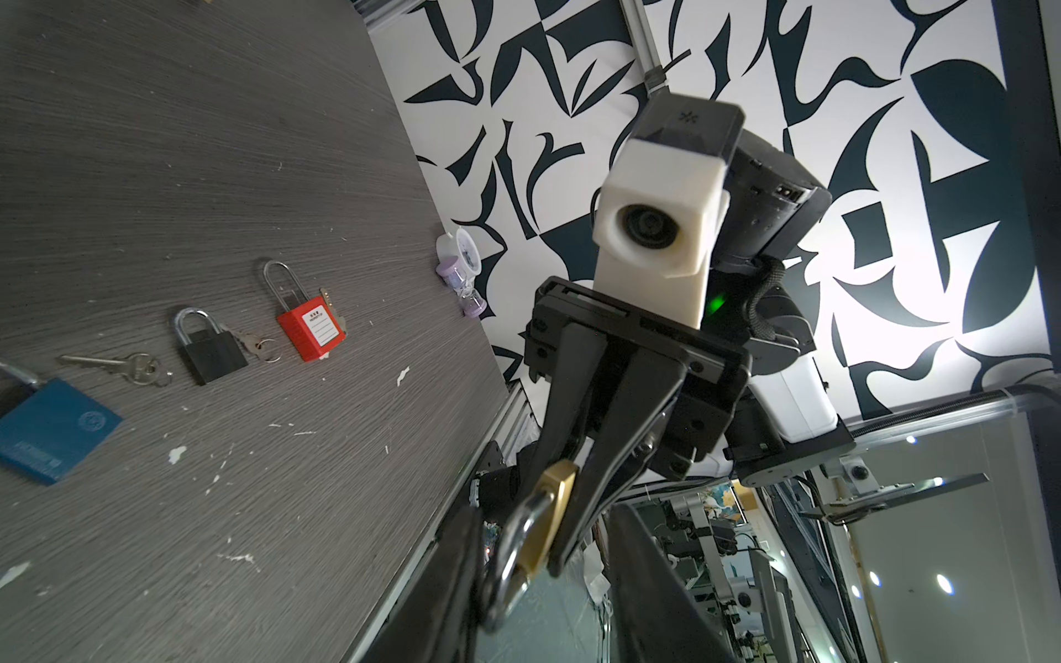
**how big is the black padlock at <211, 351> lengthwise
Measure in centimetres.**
5.2 cm

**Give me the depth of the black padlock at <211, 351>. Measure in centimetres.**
26.2 cm

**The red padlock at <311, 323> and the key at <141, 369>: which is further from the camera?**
the red padlock

